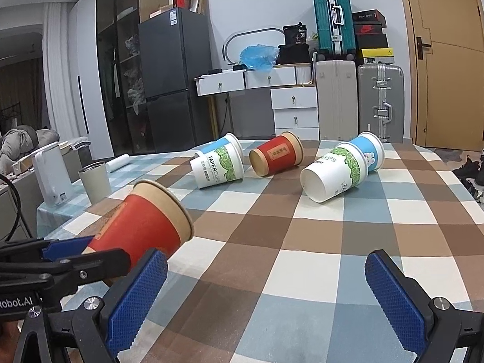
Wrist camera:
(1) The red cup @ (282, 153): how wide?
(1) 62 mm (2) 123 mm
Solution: 1
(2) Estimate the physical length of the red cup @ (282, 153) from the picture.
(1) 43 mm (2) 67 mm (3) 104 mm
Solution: 3
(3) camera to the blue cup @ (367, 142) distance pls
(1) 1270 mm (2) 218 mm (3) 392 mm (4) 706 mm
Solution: 3
